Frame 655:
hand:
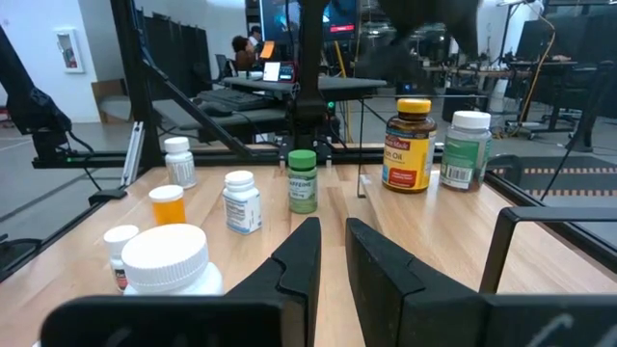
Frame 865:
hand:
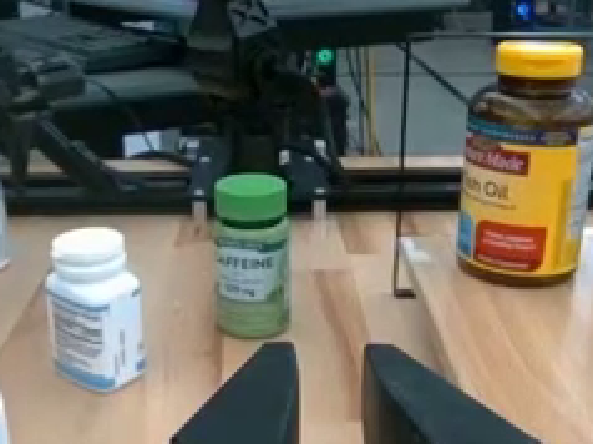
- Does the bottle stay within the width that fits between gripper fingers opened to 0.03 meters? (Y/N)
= N
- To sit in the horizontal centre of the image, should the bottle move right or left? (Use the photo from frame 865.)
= left
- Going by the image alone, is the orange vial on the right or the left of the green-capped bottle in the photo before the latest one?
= left
